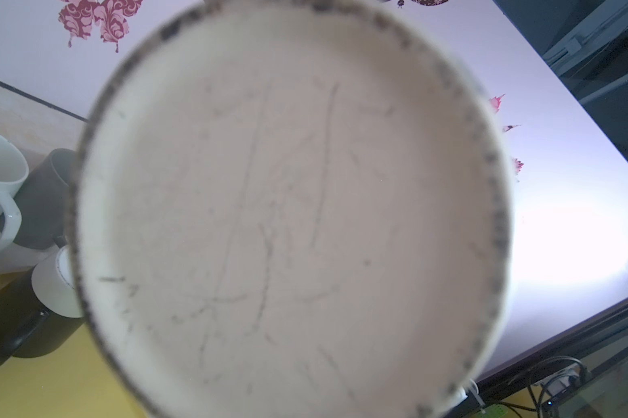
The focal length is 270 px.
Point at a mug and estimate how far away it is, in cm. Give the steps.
Position in the image: (32, 314)
Edges: (10, 283), (55, 349)
Apparent size = √((55 - 10)² + (349 - 283)²) = 80 px
Actual size ≈ 8.4 cm
Distance = focal length × actual size / apparent size = 270 × 8.4 / 80 = 28.4 cm
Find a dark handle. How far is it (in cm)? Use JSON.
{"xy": [11, 343], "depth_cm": 24.7}
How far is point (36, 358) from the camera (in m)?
0.30
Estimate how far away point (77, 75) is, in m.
0.59
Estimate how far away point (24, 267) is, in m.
0.35
